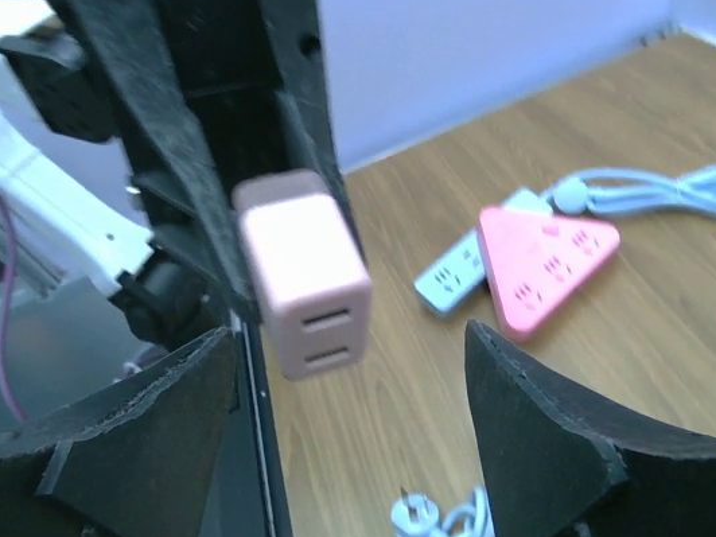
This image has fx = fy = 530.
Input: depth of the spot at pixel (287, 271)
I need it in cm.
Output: 12.8 cm
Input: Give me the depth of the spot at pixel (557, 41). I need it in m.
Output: 0.788 m
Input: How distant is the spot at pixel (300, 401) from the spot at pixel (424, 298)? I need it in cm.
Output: 16.0 cm
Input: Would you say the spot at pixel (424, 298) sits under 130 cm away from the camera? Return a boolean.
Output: true
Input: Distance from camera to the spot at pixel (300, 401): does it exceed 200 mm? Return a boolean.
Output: true
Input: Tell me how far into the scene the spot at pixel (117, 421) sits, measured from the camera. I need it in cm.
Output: 8.2 cm
